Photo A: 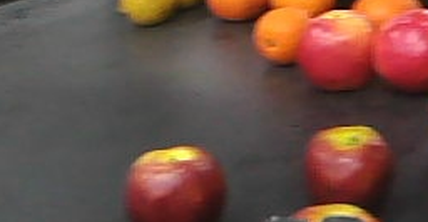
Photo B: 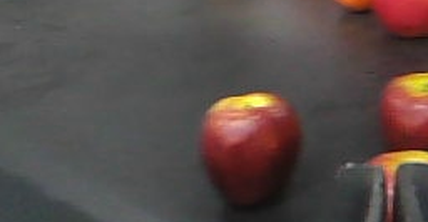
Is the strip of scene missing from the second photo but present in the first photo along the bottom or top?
top
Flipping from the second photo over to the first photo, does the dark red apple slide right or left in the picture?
left
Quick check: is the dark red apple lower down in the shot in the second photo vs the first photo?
no
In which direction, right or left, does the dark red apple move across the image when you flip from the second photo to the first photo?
left
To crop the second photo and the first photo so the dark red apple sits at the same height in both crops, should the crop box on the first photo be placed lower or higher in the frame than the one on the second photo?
lower
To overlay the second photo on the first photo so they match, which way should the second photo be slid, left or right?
left
